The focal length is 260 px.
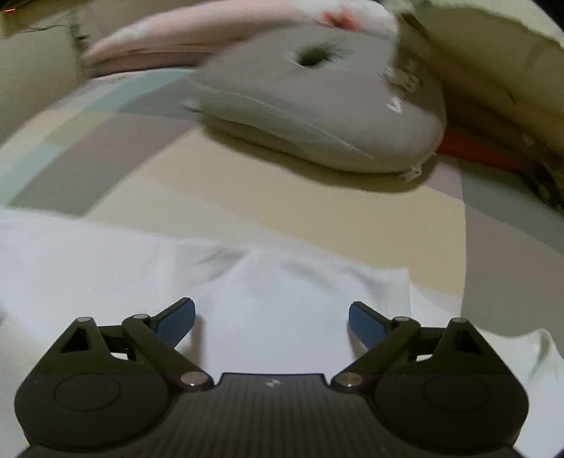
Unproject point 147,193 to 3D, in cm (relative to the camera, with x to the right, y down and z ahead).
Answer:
(-12.7, -4.9, 24.3)

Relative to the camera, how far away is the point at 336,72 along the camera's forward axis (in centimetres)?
25.5

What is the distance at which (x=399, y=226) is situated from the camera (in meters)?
0.210

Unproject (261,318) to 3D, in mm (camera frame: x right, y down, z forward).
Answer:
(-7, 49, 164)

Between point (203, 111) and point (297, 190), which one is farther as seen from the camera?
point (203, 111)

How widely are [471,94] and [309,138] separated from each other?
0.330 m

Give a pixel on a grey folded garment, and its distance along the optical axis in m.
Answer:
[317,116], 0.222 m

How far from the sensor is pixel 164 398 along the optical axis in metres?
0.046

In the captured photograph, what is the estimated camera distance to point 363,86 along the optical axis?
9.51 inches

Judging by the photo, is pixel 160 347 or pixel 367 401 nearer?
pixel 367 401

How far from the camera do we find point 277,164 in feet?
0.869

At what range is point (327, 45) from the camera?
11.58 inches

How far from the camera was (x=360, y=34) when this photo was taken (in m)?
0.305

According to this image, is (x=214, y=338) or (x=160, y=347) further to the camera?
(x=214, y=338)

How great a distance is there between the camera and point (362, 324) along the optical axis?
11.9cm

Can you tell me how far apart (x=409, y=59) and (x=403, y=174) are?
0.207m

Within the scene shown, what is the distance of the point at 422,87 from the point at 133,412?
0.387 m

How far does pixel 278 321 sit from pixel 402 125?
8.45 inches
